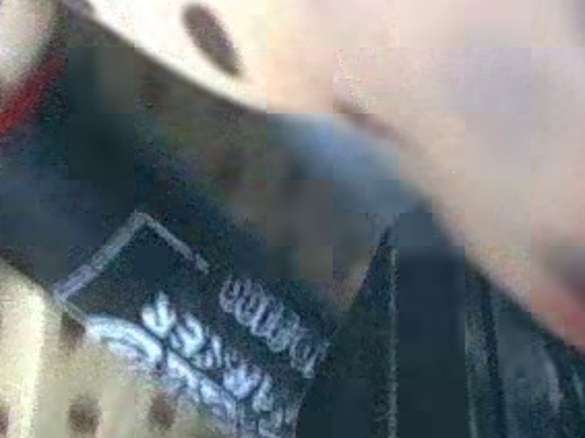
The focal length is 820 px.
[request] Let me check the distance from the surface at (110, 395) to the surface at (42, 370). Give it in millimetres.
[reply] 8 millimetres
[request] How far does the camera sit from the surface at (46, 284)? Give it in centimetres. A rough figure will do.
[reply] 9 centimetres
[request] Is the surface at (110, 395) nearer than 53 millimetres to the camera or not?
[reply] nope
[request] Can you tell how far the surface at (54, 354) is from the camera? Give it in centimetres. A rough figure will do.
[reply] 9 centimetres
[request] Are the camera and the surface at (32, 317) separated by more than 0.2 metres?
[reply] nope
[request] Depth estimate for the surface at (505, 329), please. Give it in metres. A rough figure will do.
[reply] 0.07 metres
